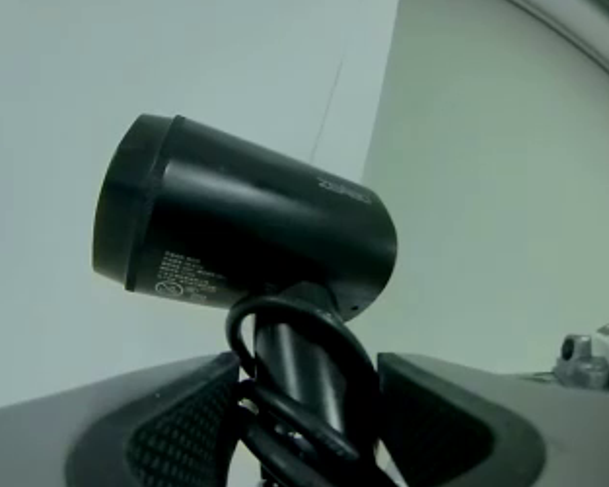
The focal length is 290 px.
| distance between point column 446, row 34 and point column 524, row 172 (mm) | 571 |
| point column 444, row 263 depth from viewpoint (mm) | 718 |
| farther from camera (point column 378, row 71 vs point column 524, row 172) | point column 524, row 172 |
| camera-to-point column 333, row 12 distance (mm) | 570 |
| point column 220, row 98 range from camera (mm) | 504 |
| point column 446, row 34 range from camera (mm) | 845 |
